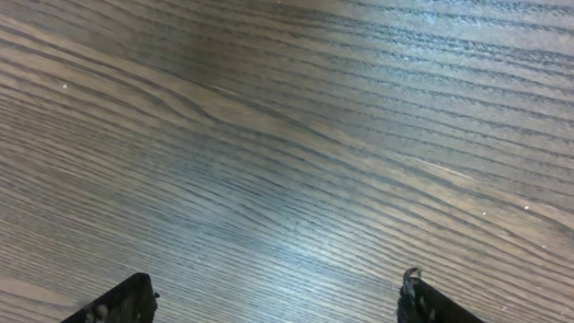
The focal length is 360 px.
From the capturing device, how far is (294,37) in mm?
154

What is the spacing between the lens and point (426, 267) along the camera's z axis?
19.3 centimetres

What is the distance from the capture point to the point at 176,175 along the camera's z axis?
183 mm

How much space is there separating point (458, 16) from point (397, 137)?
0.181ft

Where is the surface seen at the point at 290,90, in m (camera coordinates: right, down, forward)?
(0.002, -0.032, 0.162)

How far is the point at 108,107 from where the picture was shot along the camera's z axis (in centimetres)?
17.2

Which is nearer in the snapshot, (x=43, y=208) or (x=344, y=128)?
(x=344, y=128)

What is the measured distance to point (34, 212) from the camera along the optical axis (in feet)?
0.653

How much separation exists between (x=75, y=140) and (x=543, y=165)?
229 millimetres

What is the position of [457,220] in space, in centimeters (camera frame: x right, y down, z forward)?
(8.6, 3.0, 18.1)

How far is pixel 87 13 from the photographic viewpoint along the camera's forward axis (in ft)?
0.511

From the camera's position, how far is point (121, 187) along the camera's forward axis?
188 millimetres

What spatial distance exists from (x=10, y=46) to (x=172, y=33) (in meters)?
0.080

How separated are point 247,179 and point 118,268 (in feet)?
0.336

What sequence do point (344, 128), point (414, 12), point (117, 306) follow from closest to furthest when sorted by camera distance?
point (117, 306) < point (414, 12) < point (344, 128)

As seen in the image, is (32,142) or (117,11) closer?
(117,11)

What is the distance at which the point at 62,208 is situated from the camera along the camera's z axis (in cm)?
19.6

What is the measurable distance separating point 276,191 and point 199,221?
0.154 ft

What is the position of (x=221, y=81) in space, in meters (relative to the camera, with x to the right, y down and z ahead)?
(-0.030, -0.037, 0.163)

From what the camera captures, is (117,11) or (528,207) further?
(528,207)

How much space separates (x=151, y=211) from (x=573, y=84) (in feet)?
0.683

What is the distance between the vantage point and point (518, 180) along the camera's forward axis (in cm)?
17.0

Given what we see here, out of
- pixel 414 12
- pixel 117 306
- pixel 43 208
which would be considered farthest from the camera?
pixel 43 208
